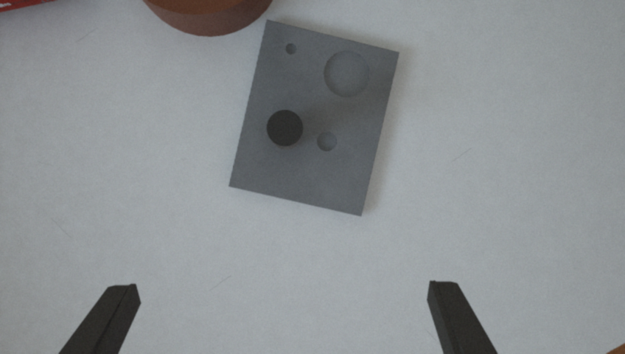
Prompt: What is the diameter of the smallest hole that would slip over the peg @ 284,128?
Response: 0.02m

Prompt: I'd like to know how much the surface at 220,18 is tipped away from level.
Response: 90 deg

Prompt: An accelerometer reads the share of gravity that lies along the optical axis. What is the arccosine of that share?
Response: 3 deg

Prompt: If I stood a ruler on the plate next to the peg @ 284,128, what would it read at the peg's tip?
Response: 0.05m

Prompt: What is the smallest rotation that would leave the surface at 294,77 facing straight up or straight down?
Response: 0 deg

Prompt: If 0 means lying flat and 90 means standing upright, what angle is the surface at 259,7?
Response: 90 deg

